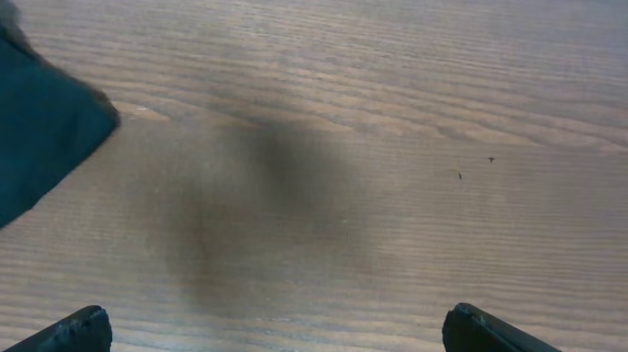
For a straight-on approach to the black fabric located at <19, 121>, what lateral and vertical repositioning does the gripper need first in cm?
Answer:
Left 18.1 centimeters; up 1.2 centimeters
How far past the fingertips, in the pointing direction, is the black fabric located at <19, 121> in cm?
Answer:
Around 17.4 centimeters
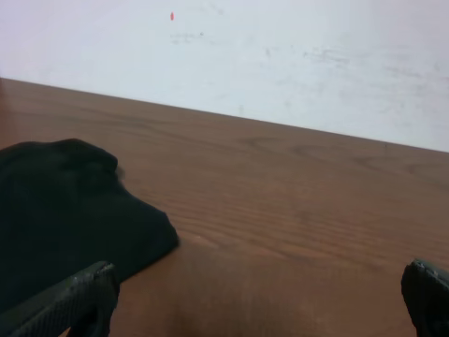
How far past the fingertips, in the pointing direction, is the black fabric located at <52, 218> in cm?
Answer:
Around 14.5 centimeters
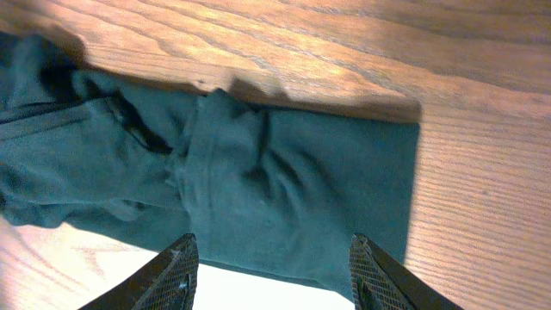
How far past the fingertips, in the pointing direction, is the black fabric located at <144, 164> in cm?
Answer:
Around 15.1 centimeters
